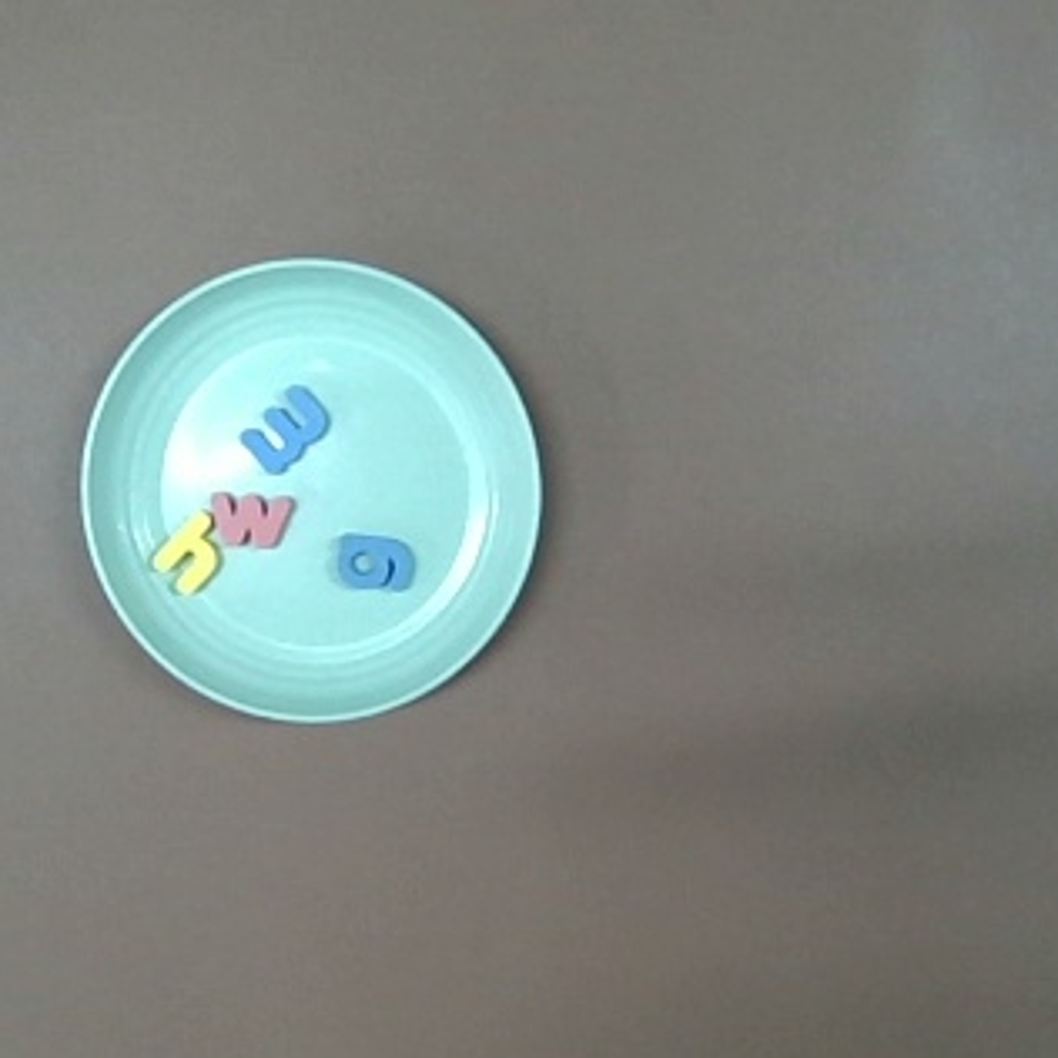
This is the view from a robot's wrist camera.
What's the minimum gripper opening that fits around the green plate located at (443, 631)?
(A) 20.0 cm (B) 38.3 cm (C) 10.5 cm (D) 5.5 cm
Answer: (A)
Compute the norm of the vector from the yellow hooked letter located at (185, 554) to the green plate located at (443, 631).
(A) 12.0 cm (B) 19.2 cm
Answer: (A)
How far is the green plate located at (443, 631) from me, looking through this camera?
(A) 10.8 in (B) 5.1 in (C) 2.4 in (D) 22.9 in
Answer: (D)
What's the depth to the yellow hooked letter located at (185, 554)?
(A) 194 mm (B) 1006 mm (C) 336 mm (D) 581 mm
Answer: (D)
